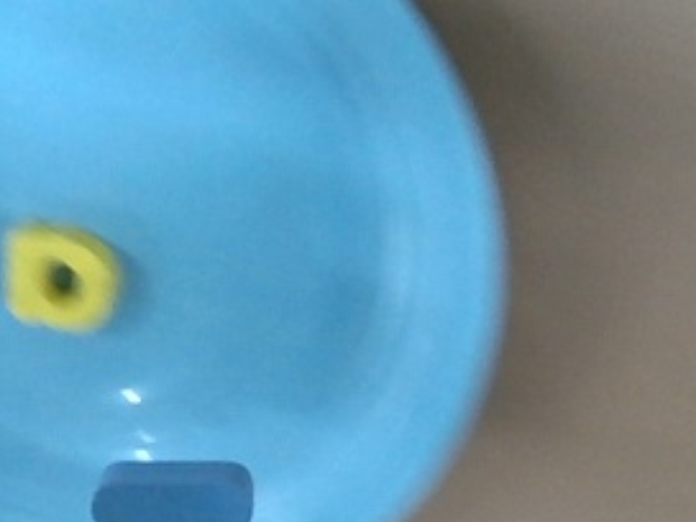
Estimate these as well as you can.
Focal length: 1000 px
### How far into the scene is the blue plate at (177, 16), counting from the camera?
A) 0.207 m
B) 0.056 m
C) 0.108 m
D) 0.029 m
A

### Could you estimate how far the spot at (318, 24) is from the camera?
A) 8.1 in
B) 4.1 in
A

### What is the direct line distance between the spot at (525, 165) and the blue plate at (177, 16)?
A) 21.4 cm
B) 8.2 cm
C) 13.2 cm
B

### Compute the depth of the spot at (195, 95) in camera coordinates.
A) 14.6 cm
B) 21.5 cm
B

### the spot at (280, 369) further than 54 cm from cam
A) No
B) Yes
A

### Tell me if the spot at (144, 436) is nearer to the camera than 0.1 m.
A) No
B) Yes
A

